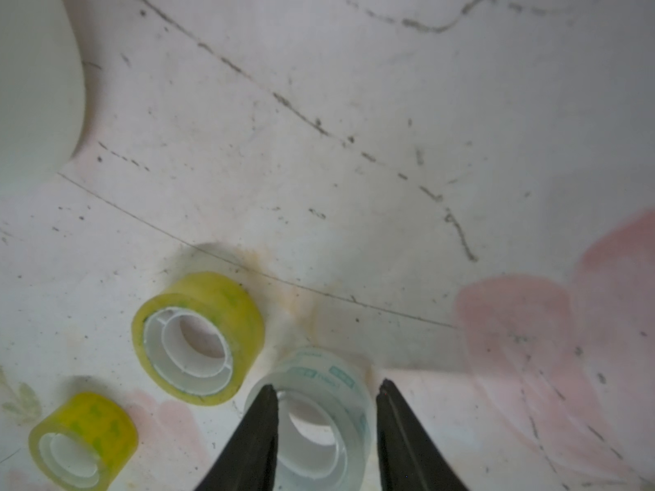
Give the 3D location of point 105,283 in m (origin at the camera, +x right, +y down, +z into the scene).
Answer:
(-0.098, 0.016, 0.121)

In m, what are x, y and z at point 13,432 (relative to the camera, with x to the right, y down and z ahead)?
(-0.195, 0.109, 0.171)

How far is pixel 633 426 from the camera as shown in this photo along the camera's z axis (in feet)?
0.32

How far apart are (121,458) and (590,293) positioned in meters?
0.22

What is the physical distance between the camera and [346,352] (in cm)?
11.0

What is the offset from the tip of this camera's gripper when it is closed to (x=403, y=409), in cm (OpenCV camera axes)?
(2.2, -0.5, -1.6)

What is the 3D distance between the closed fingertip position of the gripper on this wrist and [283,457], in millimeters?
36

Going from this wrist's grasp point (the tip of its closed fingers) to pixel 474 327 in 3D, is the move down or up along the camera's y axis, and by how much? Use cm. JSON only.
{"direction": "up", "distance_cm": 2.2}

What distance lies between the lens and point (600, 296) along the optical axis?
0.09 m

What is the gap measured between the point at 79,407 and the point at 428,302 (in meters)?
0.18

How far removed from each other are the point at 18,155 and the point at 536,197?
0.499 ft

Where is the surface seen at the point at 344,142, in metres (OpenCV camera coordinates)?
(0.005, -0.030, 0.086)

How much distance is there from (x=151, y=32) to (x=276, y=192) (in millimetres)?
60

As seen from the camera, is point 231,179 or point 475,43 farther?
point 231,179

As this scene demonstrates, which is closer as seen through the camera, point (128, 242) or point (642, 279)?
point (642, 279)

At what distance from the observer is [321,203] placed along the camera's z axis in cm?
9.3

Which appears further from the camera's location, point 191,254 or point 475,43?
point 191,254

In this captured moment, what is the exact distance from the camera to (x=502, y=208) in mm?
84

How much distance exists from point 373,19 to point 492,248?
0.07 meters

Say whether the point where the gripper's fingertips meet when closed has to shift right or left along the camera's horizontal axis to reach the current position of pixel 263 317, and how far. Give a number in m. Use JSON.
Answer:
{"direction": "left", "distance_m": 0.026}

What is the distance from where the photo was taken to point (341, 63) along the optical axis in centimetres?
8.0

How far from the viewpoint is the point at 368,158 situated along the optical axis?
86 millimetres

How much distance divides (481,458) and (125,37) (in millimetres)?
194

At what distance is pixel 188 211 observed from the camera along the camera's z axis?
0.10 m

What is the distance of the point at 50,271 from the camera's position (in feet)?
0.41
